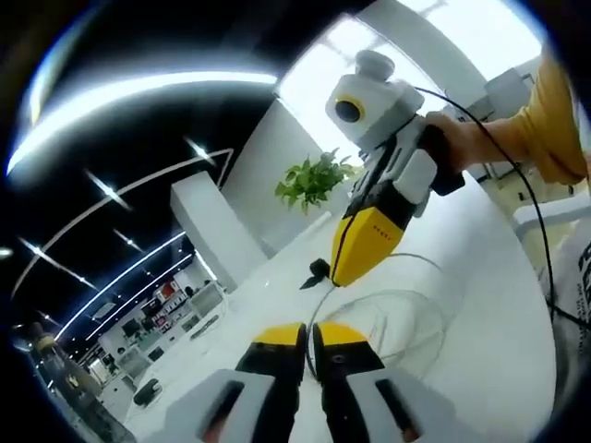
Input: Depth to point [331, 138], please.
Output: 2.25m
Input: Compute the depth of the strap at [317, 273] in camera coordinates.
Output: 0.30m
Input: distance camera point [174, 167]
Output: 2.36m
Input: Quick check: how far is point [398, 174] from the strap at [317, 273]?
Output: 0.22m
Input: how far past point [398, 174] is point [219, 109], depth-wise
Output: 1.98m
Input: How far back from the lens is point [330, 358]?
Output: 0.07m
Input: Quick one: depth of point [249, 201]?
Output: 3.44m
